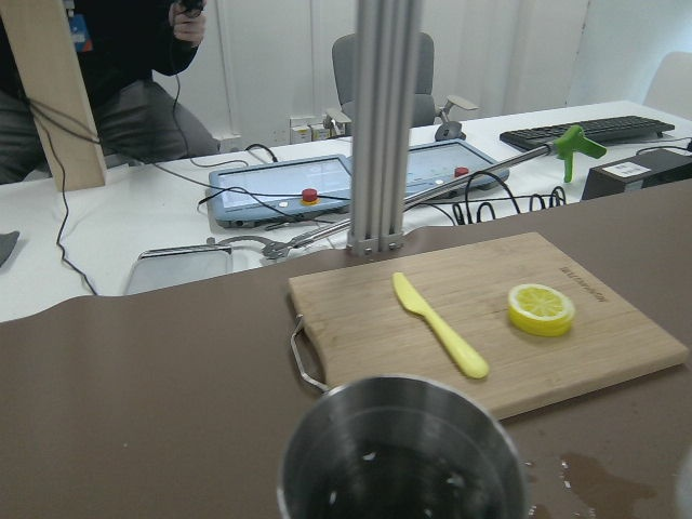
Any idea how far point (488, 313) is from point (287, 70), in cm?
215.9
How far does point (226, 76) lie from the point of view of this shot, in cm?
230.8
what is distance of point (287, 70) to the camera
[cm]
239.7
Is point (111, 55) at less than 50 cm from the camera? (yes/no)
No.
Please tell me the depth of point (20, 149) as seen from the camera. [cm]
121.3
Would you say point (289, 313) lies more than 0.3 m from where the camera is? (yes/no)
Yes.
